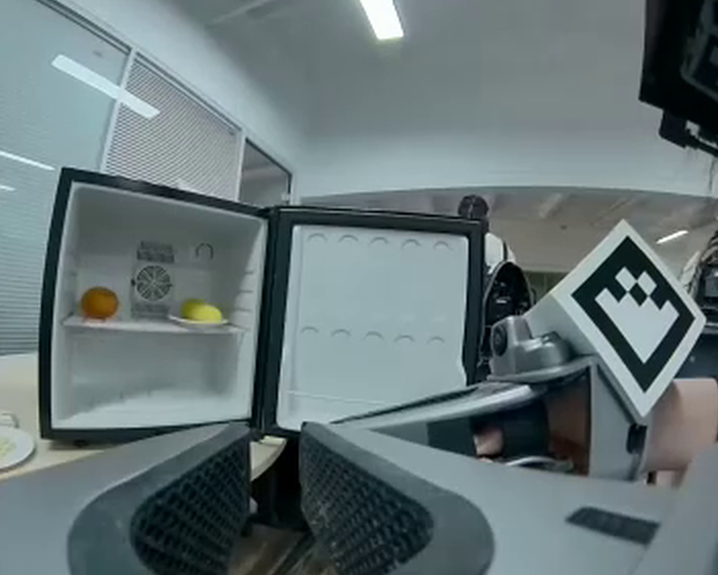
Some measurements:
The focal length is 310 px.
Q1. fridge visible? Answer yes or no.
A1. Yes

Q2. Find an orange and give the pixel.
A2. x=99, y=301

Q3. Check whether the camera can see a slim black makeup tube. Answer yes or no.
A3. No

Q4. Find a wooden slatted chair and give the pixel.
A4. Not found

